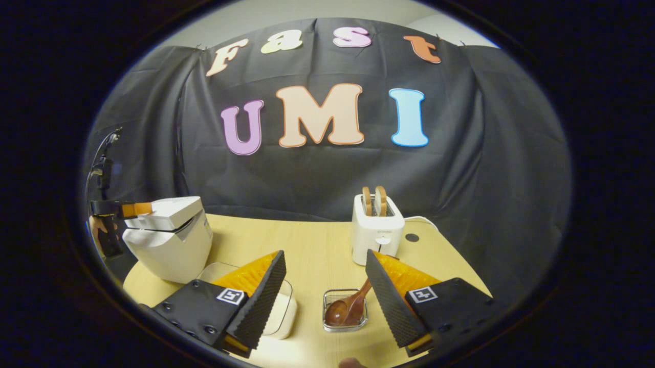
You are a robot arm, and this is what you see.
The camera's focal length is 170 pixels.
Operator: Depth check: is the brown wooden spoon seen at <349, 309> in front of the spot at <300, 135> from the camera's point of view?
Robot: yes
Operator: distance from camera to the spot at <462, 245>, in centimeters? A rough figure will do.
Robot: 68 centimeters or so.
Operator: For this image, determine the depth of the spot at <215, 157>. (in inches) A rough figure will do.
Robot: I'd estimate 27 inches.
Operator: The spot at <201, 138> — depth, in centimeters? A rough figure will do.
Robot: About 64 centimeters from the camera.
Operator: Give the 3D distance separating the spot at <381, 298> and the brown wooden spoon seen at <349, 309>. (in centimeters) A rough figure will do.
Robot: ~20 centimeters
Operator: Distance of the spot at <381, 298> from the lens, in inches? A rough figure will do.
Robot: Close to 3 inches.
